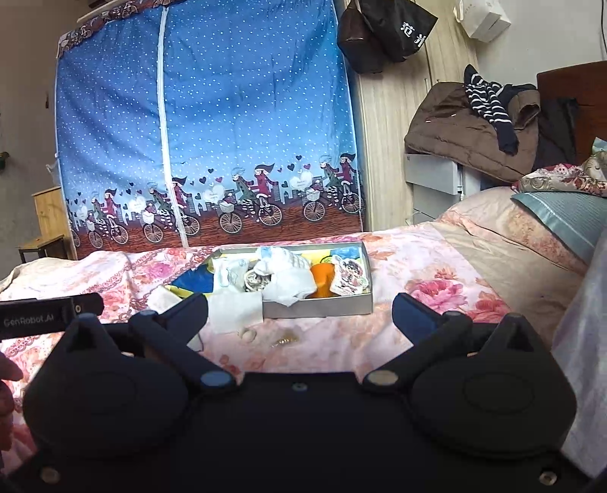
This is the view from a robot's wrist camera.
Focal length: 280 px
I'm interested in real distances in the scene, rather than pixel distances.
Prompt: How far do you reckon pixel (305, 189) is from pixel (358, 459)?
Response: Around 46.3 inches

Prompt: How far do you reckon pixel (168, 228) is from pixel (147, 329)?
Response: Around 47.9 inches

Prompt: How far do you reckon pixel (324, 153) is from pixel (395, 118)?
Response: Around 14.4 inches

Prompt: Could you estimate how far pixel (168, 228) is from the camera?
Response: Around 45.5 inches

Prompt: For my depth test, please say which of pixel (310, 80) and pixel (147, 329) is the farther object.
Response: Pixel (310, 80)

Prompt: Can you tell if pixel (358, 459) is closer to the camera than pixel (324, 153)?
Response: Yes

